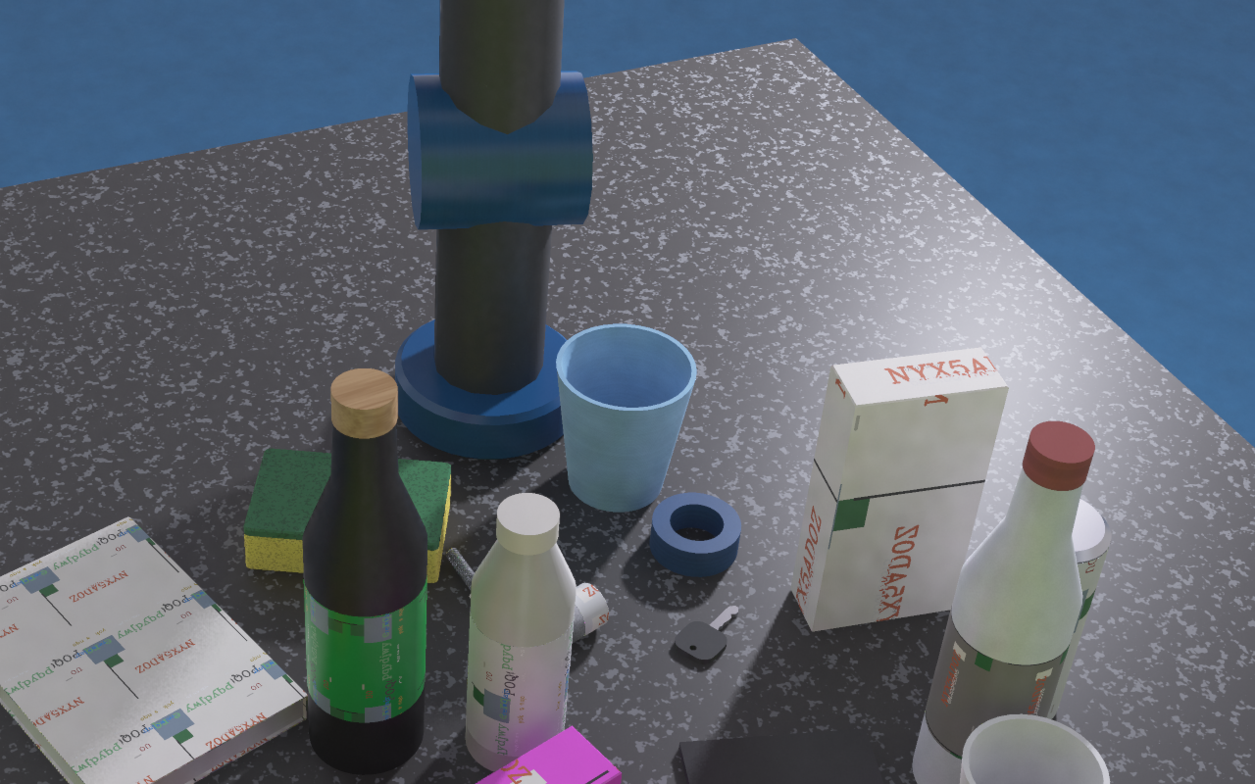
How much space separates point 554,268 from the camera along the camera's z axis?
1376 mm

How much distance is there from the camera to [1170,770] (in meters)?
1.055

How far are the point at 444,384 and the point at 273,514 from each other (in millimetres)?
152

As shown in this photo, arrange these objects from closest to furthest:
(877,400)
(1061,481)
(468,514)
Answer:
(1061,481)
(877,400)
(468,514)

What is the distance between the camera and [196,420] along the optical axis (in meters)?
1.217

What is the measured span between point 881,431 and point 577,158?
0.233 m

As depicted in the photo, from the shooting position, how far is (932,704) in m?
1.002

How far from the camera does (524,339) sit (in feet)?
3.895

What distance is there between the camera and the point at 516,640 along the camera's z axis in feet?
3.131

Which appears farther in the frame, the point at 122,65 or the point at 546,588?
the point at 122,65

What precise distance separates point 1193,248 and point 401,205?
6.232 ft

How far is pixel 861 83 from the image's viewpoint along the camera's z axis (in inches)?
131.27

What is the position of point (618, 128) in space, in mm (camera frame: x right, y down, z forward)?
(-7, -205, 1529)

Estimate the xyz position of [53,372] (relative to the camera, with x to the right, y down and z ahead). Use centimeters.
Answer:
(-36.4, -1.2, 124.3)

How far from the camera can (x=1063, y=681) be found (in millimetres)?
1052

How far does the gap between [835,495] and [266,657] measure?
0.316 meters

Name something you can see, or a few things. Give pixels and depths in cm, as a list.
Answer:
- cup (622, 438): 113.4 cm

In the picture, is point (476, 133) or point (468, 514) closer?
point (476, 133)
